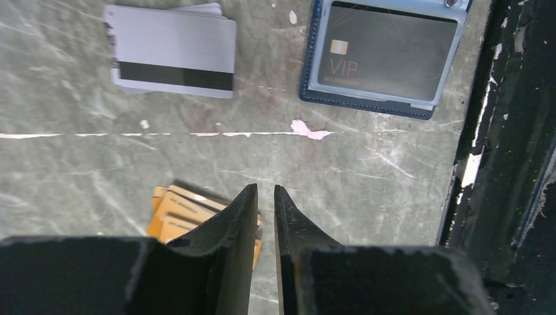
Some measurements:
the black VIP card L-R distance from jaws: Right by 8 cm
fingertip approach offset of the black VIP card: 10 cm
